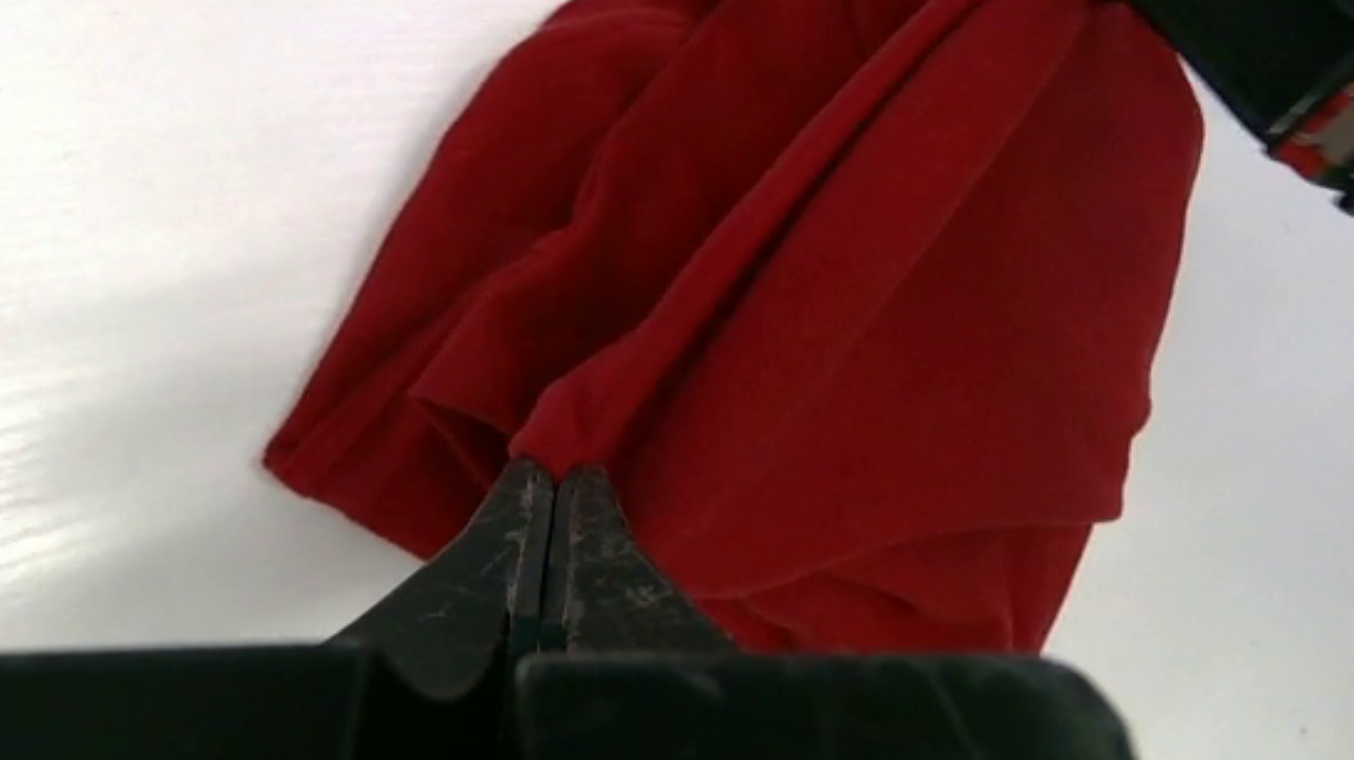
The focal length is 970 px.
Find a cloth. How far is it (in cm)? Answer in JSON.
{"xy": [798, 236], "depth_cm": 19.5}
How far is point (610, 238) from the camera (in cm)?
23.1
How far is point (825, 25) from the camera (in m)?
0.26
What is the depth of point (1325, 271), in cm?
40.2
